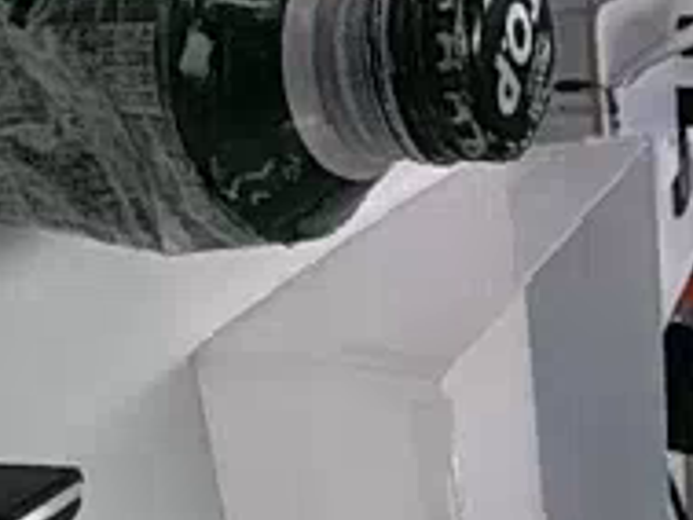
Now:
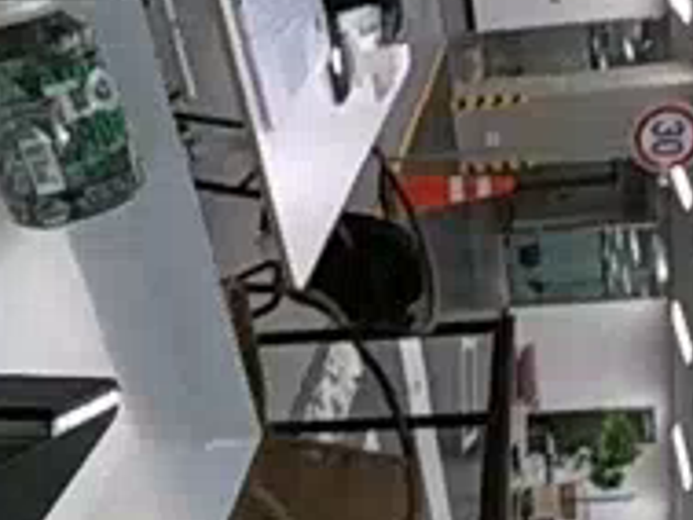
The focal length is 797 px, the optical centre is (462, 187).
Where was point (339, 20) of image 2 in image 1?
[687, 133]
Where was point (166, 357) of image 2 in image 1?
[598, 517]
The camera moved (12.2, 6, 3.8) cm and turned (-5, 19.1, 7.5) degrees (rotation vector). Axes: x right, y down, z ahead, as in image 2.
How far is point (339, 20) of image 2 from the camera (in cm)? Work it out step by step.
Same point in image 1: (687, 133)
Lens distortion: small
With the camera's turn undone = (687, 133) rotated by (5, -19.1, -7.5) degrees = (404, 54)
Disparity in x = 404 - 339 = 65 px
Pixels from centre = 404 - 462 = -58 px
Depth = (focal length · move right - pixels from centre · move ahead) / disparity = (797 · 12.2 - (-58) · 3.8) / 65 = (9723.4 - (-220.4)) / 65 = 9943.8 / 65 = 153.0 cm
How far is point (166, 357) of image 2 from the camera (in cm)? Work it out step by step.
Same point in image 1: (598, 517)
Lens distortion: small
With the camera's turn undone = (598, 517) rotated by (5, -19.1, -7.5) degrees = (366, 433)
Disparity in x = 366 - 166 = 200 px
Pixels from centre = 366 - 462 = -96 px
Depth = (focal length · move right - pixels from centre · move ahead) / disparity = (797 · 12.2 - (-96) · 3.8) / 200 = (9723.4 - (-364.8)) / 200 = 10088.2 / 200 = 50.4 cm
